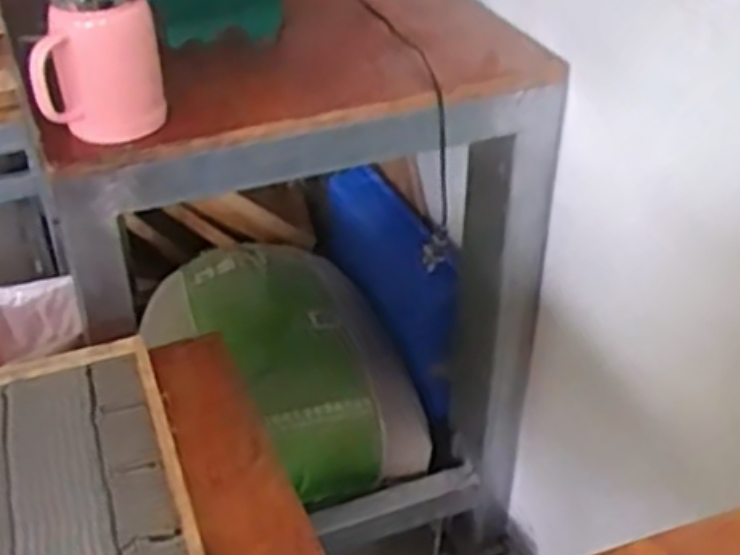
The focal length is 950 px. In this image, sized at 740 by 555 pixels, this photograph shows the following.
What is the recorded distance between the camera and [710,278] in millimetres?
910

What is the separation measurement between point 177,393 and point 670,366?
496mm

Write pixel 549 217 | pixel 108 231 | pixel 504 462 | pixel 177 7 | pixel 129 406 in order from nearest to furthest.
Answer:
1. pixel 129 406
2. pixel 108 231
3. pixel 177 7
4. pixel 549 217
5. pixel 504 462

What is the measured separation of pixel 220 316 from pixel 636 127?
0.648m

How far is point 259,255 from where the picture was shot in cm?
137.2

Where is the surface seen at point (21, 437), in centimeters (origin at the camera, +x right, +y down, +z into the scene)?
(-27.5, 12.6, 73.8)

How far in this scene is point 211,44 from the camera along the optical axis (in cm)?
94.7

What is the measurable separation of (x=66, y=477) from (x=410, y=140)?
0.435 m

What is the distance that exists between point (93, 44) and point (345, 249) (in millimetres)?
813

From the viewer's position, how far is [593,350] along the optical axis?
1.055 m

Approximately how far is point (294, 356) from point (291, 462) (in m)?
0.145

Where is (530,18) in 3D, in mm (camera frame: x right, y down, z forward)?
(174, -281, 1037)

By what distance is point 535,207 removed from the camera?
1020 millimetres

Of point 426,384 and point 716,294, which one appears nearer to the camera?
point 716,294

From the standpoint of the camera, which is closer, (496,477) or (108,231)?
(108,231)

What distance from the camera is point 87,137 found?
0.807 metres

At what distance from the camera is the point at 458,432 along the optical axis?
49.86 inches

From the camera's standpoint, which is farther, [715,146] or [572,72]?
[572,72]

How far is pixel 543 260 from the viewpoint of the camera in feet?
3.440

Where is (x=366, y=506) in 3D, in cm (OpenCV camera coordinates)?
(-0.5, 29.9, 124.0)

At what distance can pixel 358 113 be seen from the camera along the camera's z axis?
0.872 m

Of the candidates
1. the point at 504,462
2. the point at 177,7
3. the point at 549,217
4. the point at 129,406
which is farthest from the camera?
the point at 504,462

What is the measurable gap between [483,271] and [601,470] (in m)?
0.257
